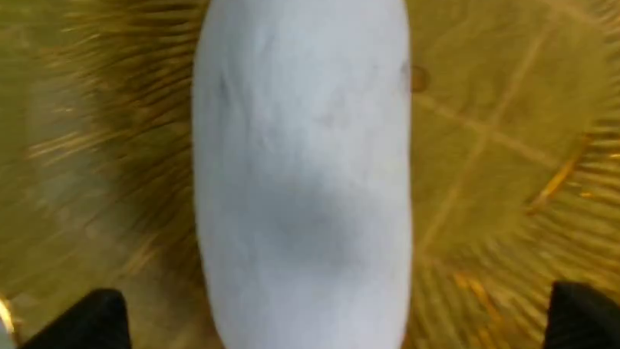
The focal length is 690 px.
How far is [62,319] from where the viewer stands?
0.103 metres

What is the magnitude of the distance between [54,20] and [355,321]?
0.373ft

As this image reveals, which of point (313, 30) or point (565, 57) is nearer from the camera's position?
point (313, 30)

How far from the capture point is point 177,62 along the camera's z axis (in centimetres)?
20.2

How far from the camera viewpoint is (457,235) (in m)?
0.201

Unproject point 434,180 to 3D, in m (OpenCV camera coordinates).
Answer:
(0.035, 0.002, 0.196)

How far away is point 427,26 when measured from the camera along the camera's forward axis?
19.4 centimetres

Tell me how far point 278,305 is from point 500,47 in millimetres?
96

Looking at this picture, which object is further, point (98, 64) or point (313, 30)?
point (98, 64)

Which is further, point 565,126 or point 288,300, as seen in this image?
point 565,126

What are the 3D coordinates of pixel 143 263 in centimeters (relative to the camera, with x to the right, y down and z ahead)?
(-4.8, 2.5, 19.9)

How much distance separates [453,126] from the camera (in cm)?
19.4

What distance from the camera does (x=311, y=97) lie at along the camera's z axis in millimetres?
148

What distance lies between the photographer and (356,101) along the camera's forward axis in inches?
5.83

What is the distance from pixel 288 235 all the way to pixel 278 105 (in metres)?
0.028

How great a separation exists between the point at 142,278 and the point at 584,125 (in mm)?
131

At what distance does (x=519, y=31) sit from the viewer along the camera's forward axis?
19.0cm

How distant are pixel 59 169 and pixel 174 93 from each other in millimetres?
38

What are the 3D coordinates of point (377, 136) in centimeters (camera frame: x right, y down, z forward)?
(1.5, -0.8, 15.0)

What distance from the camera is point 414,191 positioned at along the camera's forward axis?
0.648 ft

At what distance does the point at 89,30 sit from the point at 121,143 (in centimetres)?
3.3
